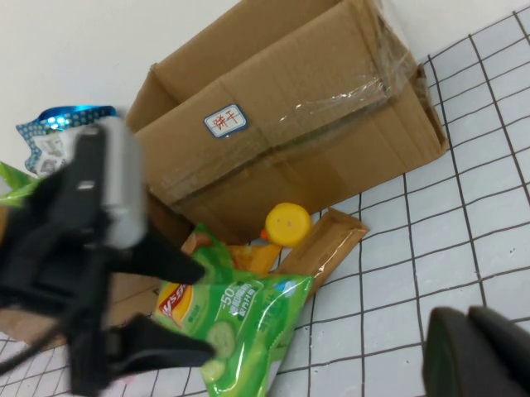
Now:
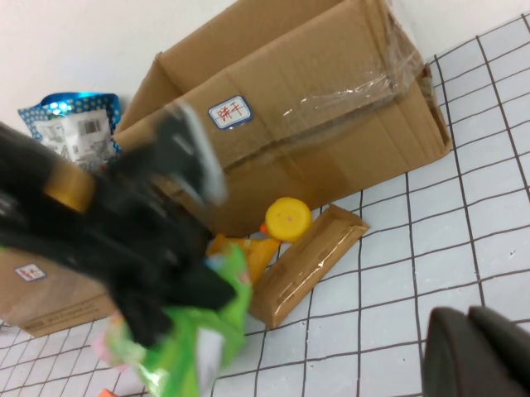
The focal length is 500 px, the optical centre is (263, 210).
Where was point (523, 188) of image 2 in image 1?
[521, 185]
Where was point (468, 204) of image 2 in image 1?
[466, 203]
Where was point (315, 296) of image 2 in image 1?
[317, 301]
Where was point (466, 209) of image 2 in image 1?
[465, 208]
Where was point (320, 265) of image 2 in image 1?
[321, 269]
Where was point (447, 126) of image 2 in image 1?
[443, 126]
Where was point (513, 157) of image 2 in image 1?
[510, 155]
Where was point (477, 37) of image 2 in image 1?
[470, 36]
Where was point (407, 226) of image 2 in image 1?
[406, 227]
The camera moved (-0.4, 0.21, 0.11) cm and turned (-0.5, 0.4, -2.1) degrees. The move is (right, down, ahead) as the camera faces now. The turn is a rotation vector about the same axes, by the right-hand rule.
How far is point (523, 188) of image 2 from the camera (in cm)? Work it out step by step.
Match in image 1: (521, 185)
Lens distortion: small
Corrected for the turn = (521, 185) rotated by (0.5, -0.4, 2.1) degrees = (518, 190)
Disparity in x = 518 - 523 = -5 px, too small to triangulate
Estimated depth ~ 40.8 cm
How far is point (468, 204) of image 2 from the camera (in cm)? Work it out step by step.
Match in image 1: (466, 203)
Lens distortion: small
Corrected for the turn = (466, 203) rotated by (0.5, -0.4, 2.1) degrees = (462, 206)
Disparity in x = 462 - 468 = -6 px, too small to triangulate
Estimated depth ~ 42.8 cm
